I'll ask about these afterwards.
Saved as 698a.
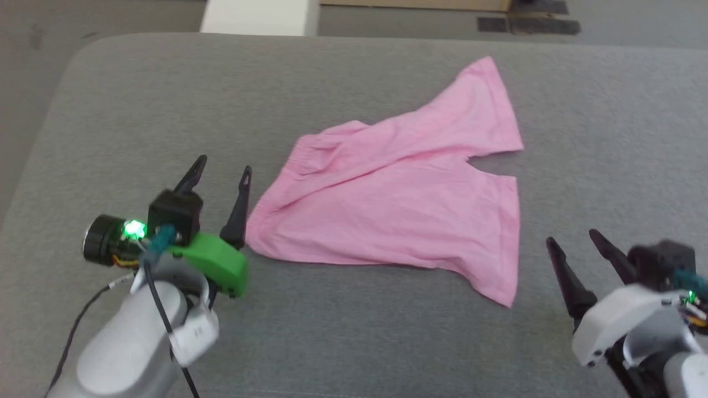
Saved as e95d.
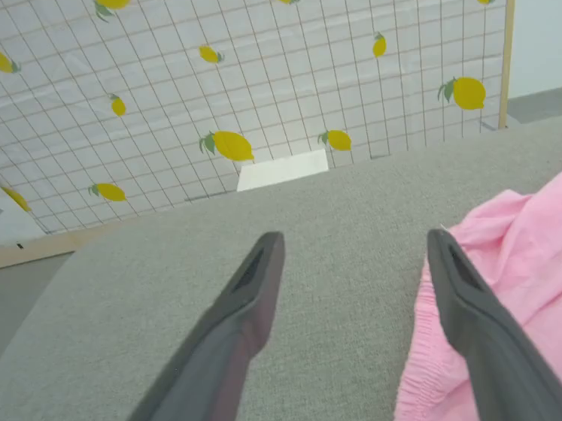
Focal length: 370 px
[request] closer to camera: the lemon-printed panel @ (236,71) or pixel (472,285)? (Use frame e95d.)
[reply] pixel (472,285)
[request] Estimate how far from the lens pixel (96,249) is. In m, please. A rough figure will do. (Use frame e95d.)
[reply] 0.45
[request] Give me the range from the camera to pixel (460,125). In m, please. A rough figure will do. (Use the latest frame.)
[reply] 0.89
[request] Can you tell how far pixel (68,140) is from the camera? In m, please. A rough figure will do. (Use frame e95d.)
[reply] 0.93
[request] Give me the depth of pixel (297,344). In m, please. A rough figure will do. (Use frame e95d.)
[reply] 0.24
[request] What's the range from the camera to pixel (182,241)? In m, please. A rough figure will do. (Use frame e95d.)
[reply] 0.38
